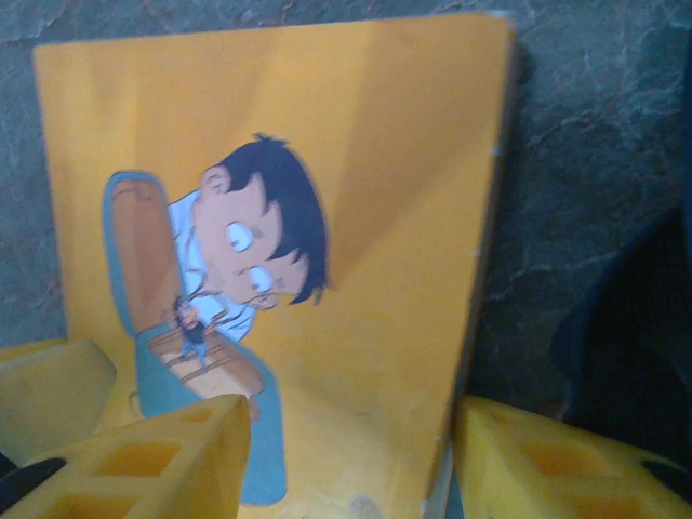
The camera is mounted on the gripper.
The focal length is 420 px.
Question: How distant is the spot at (20, 116) from the spot at (439, 315) (centimeters)? Round it.
Answer: about 18 cm

Question: Tell me if the spot at (508, 137) is beyond 3 cm from the camera. Write 1 for yes and 0 for no.
Answer: 1

Question: Find the distance between the spot at (584, 465) and the camera. Report lengths in centimeters. Round it.
Answer: about 7 cm

Question: What's the spatial distance between the spot at (212, 107) and the spot at (508, 137) (centimeters)? Round it.
Answer: about 7 cm

Question: Taking depth into account, what's the distance between the spot at (663, 147) and the spot at (490, 426) (centimeters)? Round it.
Answer: about 6 cm

Question: Could you estimate how far the spot at (490, 426) is from the camera (centimeters)? Round it.
Answer: about 8 cm

Question: camera to the spot at (663, 147) distance pls
Report lengths in centimeters. Round it.
Answer: about 7 cm

Question: How much distance separates the camera from the spot at (20, 116) (centimeters)? Round it.
Answer: about 17 cm

